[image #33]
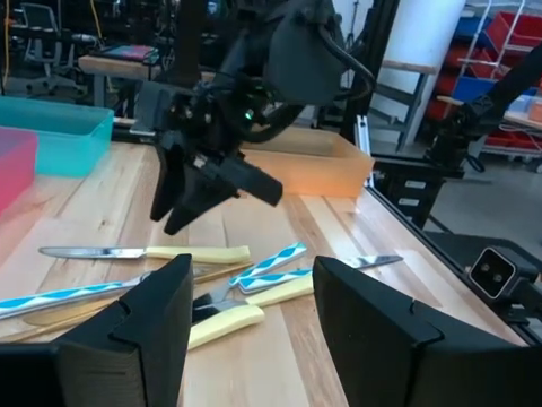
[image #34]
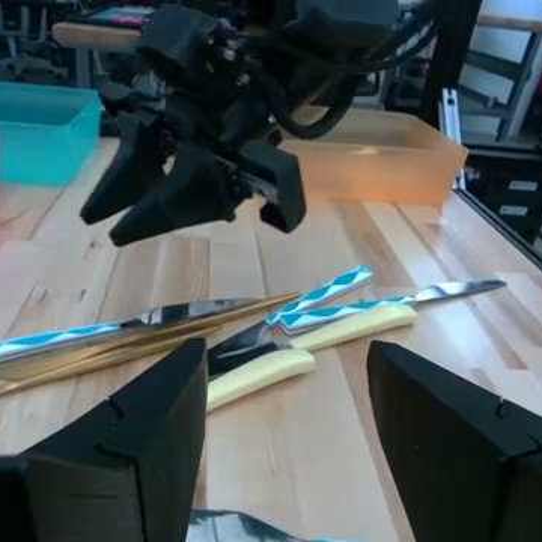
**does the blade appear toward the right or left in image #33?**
left

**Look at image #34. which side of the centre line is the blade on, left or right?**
right

